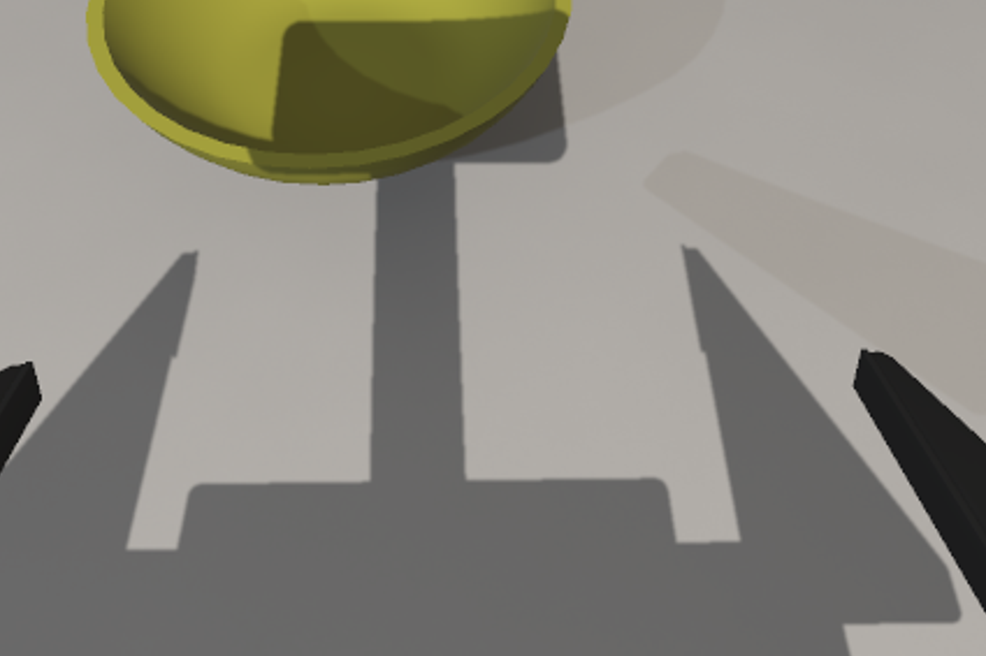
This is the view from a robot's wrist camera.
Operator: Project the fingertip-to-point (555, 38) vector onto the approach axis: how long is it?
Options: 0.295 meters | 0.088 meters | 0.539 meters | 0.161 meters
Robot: 0.088 meters
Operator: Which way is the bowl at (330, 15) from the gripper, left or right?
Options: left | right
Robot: left
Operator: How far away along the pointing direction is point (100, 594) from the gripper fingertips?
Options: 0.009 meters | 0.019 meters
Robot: 0.019 meters
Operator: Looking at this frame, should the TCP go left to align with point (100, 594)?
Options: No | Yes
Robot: Yes
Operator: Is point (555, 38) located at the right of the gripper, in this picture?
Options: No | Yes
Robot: Yes
